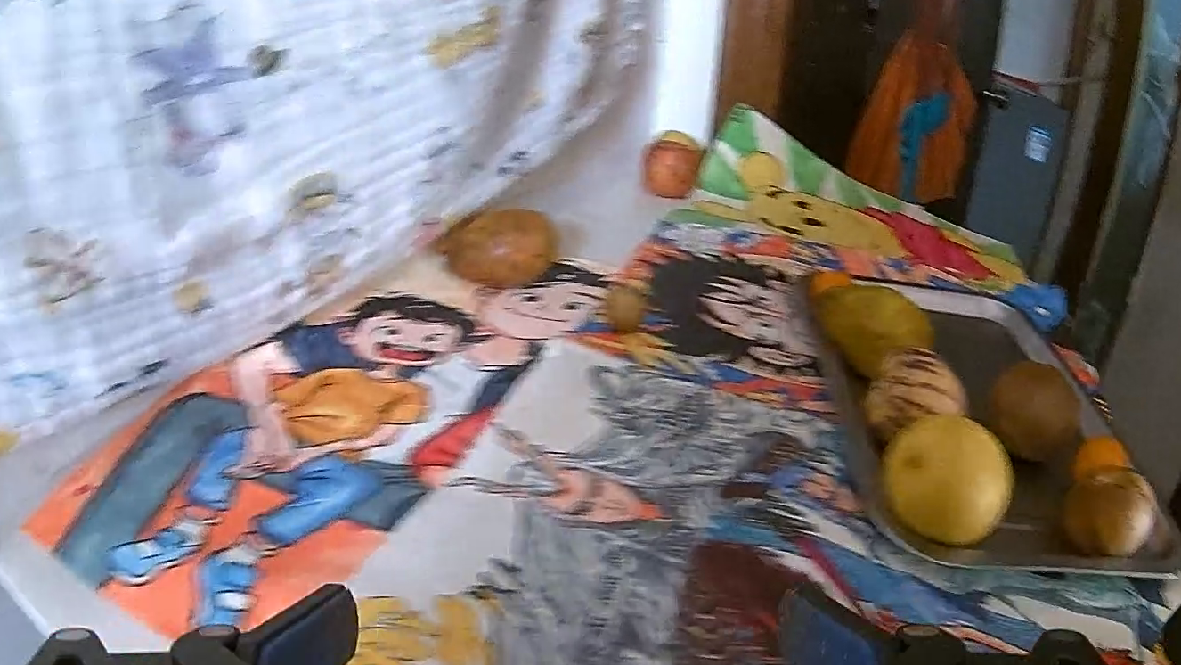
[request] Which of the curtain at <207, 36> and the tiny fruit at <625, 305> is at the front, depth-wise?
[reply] the curtain
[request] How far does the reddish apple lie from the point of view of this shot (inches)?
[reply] 24.4 inches
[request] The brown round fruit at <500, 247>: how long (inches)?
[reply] 3.2 inches
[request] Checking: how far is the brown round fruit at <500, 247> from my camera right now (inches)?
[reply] 16.1 inches
